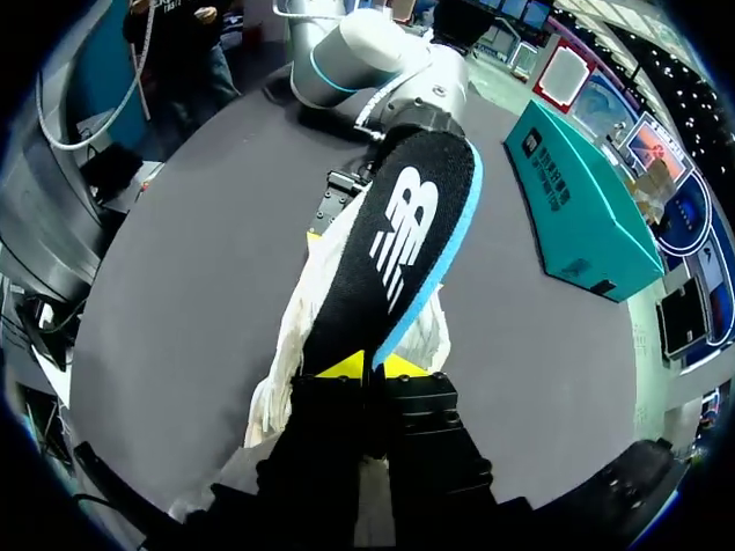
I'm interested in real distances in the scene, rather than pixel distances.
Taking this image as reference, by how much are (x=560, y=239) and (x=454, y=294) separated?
0.645 feet

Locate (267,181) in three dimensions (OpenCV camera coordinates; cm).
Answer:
(-12.7, -11.8, 27.6)

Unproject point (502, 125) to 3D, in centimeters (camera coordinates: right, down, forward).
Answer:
(38.7, -42.5, 52.7)

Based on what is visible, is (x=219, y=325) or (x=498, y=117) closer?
(x=219, y=325)

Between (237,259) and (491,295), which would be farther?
(491,295)

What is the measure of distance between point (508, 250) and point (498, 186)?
0.455ft

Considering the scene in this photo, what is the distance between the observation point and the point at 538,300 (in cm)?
27.4

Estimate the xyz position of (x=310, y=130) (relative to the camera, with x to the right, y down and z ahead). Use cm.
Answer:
(-9.3, -23.2, 33.8)

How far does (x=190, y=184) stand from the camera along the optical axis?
0.254 meters

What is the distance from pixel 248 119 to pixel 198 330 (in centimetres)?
36.0

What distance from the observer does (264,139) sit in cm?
31.2

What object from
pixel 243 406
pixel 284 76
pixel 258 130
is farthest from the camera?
pixel 284 76

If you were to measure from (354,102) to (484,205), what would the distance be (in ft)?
1.074

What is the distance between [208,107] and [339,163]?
1281 mm

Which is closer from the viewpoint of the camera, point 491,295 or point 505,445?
point 505,445

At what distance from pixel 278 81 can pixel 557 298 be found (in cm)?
71.7

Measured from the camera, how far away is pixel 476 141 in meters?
0.425

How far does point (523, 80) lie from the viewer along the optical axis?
4.335 metres

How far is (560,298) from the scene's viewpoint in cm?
28.4

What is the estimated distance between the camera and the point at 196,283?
0.205m

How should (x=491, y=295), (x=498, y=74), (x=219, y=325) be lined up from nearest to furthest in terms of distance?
(x=219, y=325) → (x=491, y=295) → (x=498, y=74)

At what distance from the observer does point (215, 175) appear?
0.875 ft

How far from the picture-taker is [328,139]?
0.332 meters
